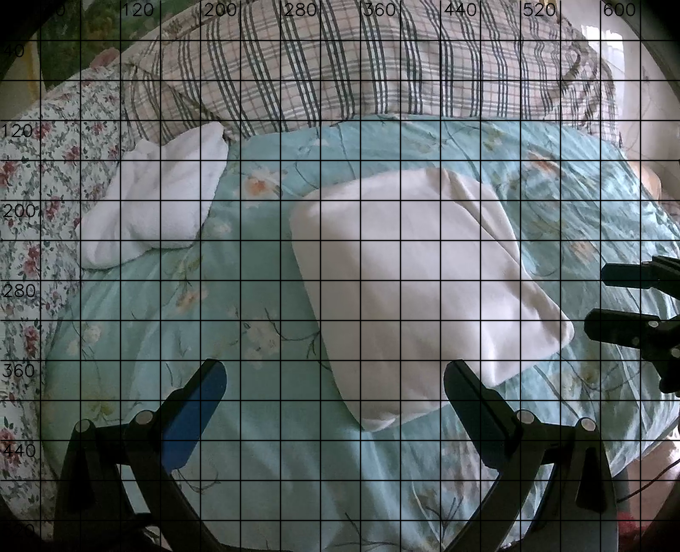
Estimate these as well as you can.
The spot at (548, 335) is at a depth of 195 millimeters.
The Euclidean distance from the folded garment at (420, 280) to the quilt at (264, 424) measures 188 millimeters.
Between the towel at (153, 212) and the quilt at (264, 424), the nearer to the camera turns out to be the quilt.
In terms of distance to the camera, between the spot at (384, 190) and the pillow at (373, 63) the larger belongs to the pillow at (373, 63).
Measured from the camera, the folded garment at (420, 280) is 209 millimeters away.
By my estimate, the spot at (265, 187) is 437 millimeters from the camera.
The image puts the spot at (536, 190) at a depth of 357 millimeters.
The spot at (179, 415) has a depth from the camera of 67 millimeters.
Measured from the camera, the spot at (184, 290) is 328 millimeters away.
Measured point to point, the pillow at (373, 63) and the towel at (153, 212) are 507 millimeters apart.
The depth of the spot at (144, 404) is 224 millimeters.
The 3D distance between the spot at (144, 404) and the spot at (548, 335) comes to 444 millimeters.
